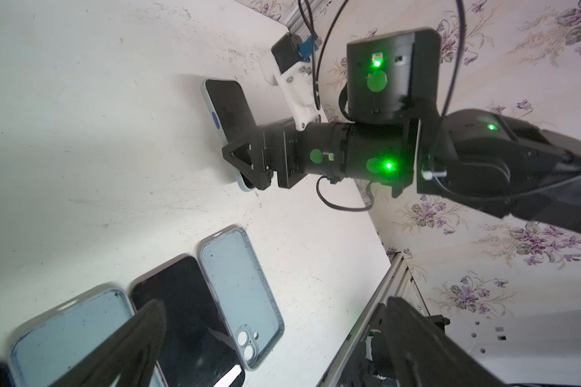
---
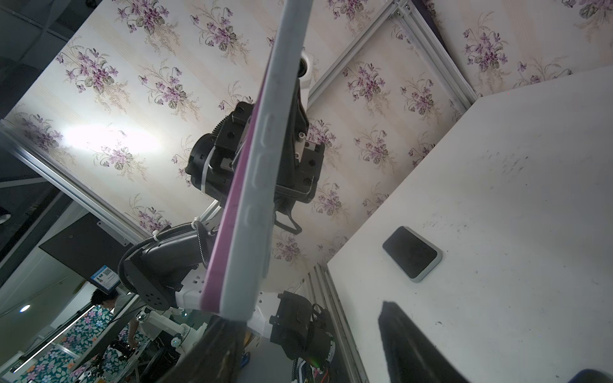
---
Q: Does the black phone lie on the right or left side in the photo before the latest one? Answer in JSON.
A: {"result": "left"}
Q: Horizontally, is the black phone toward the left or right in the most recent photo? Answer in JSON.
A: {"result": "right"}
